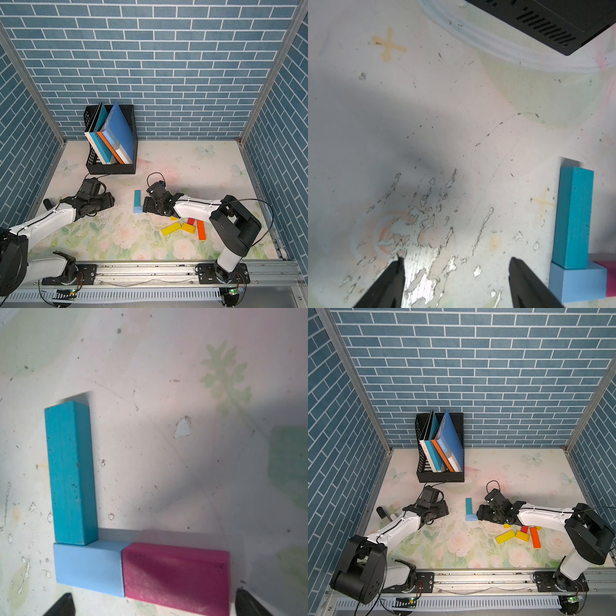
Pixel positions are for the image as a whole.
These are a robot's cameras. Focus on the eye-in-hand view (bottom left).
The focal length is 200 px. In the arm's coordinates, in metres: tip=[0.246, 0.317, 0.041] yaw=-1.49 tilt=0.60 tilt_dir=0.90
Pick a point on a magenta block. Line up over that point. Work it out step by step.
Magenta block: at (175, 578)
Going straight down, the gripper lands at: (166, 584)
Error right in the picture ≈ 0.004 m
Error up in the picture ≈ 0.005 m
Picture right, in the arm's axes = (cos(yaw), sin(yaw)) = (cos(-1.49), sin(-1.49)) = (0.081, -0.997)
Picture up, in the arm's axes = (-sin(yaw), cos(yaw)) = (0.997, 0.081)
Move = error right × picture right + error up × picture up = 0.004 × (0.081, -0.997) + 0.005 × (0.997, 0.081) = (0.005, -0.004) m
New position = tip + move = (0.246, 0.317) + (0.005, -0.004) = (0.251, 0.313) m
Distance to move = √(0.005² + (-0.004)²) = 0.006 m
Lined up before moving (within 0.02 m)? 0.006 < 0.02, so yes
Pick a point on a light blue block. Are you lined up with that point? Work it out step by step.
Light blue block: at (89, 567)
Going straight down, the gripper lands at: (166, 584)
Error right in the picture ≈ -0.053 m
Error up in the picture ≈ -0.003 m
Picture right, in the arm's axes = (cos(yaw), sin(yaw)) = (cos(-1.49), sin(-1.49)) = (0.081, -0.997)
Picture up, in the arm's axes = (-sin(yaw), cos(yaw)) = (0.997, 0.081)
Move = error right × picture right + error up × picture up = -0.053 × (0.081, -0.997) + (-0.003) × (0.997, 0.081) = (-0.007, 0.053) m
New position = tip + move = (0.246, 0.317) + (-0.007, 0.053) = (0.239, 0.370) m
Distance to move = √((-0.007)² + 0.053²) = 0.053 m
Lined up (within 0.02 m)? 0.053 ≥ 0.02, so no
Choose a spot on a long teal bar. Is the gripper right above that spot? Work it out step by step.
Long teal bar: at (70, 473)
Going straight down, the gripper lands at: (166, 584)
Error right in the picture ≈ -0.067 m
Error up in the picture ≈ 0.056 m
Picture right, in the arm's axes = (cos(yaw), sin(yaw)) = (cos(-1.49), sin(-1.49)) = (0.081, -0.997)
Picture up, in the arm's axes = (-sin(yaw), cos(yaw)) = (0.997, 0.081)
Move = error right × picture right + error up × picture up = -0.067 × (0.081, -0.997) + 0.056 × (0.997, 0.081) = (0.050, 0.071) m
New position = tip + move = (0.246, 0.317) + (0.050, 0.071) = (0.296, 0.388) m
Distance to move = √(0.050² + 0.071²) = 0.087 m
Lined up (within 0.02 m)? 0.087 ≥ 0.02, so no
